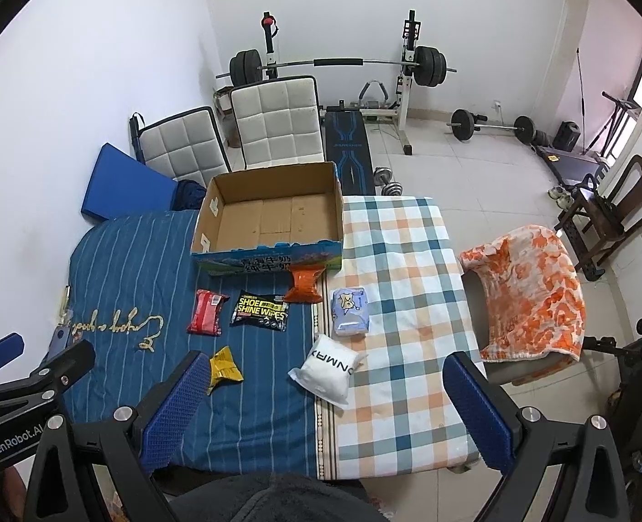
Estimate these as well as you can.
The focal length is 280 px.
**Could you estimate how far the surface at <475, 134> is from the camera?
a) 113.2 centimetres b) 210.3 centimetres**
b

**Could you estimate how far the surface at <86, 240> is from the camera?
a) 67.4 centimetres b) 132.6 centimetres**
a

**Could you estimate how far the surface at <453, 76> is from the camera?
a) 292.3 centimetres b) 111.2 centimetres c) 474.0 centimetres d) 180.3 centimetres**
d

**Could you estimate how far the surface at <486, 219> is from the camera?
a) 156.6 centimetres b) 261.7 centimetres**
a

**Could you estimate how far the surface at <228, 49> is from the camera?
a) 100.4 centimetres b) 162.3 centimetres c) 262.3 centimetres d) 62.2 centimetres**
b

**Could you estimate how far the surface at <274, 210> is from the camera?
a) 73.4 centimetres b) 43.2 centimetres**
a

